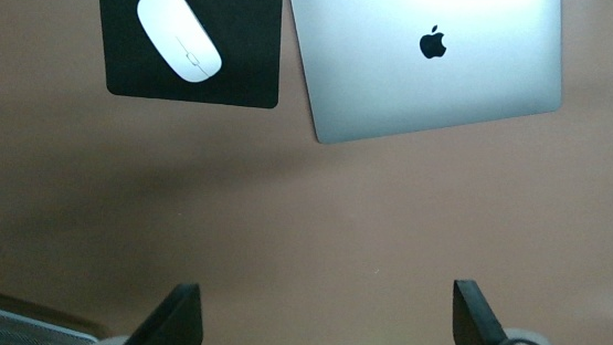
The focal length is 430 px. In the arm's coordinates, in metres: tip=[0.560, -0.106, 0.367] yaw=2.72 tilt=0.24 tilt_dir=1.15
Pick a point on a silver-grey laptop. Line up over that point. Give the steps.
Silver-grey laptop: pixel (431, 35)
Where the gripper would land: (347, 84)
Gap right in the picture ≈ 0.098 m
Gap up in the picture ≈ 0.055 m
Picture right, in the arm's axes = (cos(yaw), sin(yaw)) = (cos(2.72), sin(2.72)) = (-0.912, 0.409)
Picture up, in the arm's axes = (-sin(yaw), cos(yaw)) = (-0.409, -0.912)
Move = gap right × picture right + gap up × picture up = 0.098 × (-0.912, 0.409) + 0.055 × (-0.409, -0.912) = (-0.112, -0.010) m
New position = tip + move = (0.560, -0.106) + (-0.112, -0.010) = (0.448, -0.116) m
Length of the move = √((-0.112)² + (-0.010)²) = 0.112 m
Lined up already (within 0.02 m)? 0.112 ≥ 0.02, so no
